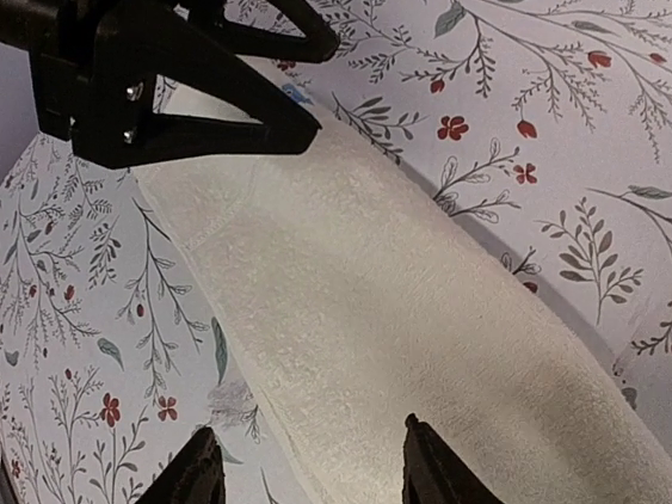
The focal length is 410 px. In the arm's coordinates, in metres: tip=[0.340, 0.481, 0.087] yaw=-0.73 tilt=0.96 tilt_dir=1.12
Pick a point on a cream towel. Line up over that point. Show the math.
Cream towel: pixel (401, 312)
Going straight down, the gripper lands at: (375, 434)
Error right in the picture ≈ 0.016 m
Error up in the picture ≈ 0.049 m
Picture right, in the arm's axes = (cos(yaw), sin(yaw)) = (cos(-0.73), sin(-0.73)) = (0.745, -0.667)
Picture up, in the arm's axes = (-sin(yaw), cos(yaw)) = (0.667, 0.745)
Move = error right · picture right + error up · picture up = 0.016 · (0.745, -0.667) + 0.049 · (0.667, 0.745) = (0.045, 0.026) m
Target = tip + move = (0.340, 0.481) + (0.045, 0.026) = (0.385, 0.507) m
Distance to move = √(0.045² + 0.026²) = 0.052 m
Lined up to begin with (within 0.02 m)? 0.052 ≥ 0.02, so no
